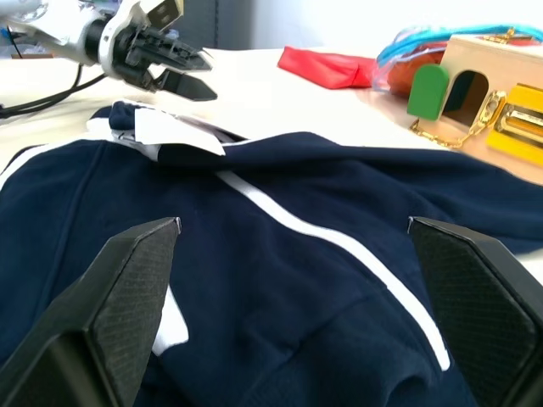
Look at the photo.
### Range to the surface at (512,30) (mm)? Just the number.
426

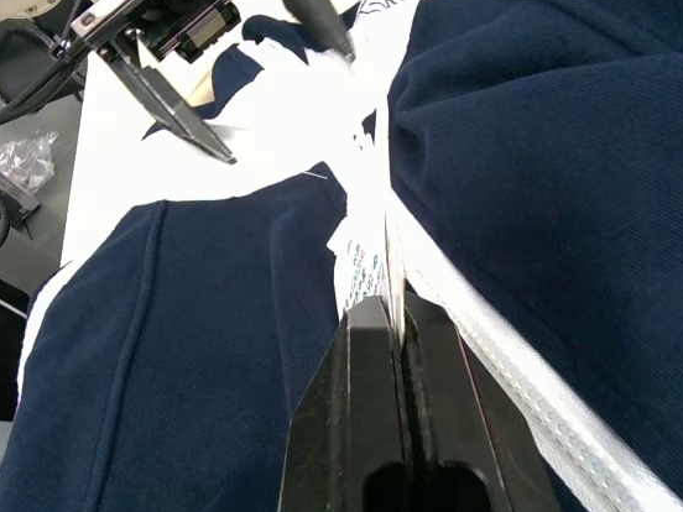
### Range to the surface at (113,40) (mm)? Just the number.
202

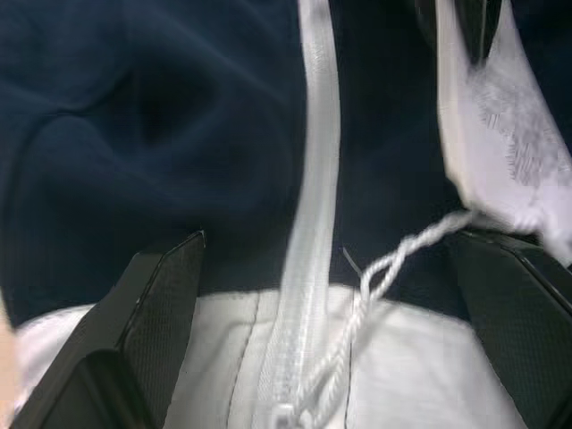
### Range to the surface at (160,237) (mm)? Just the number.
93

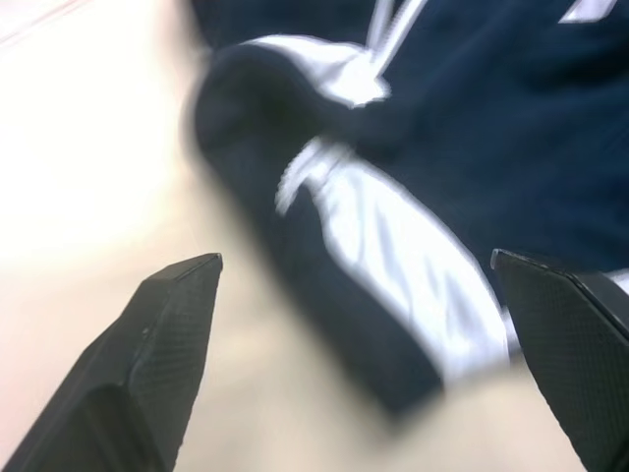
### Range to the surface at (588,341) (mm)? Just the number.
66

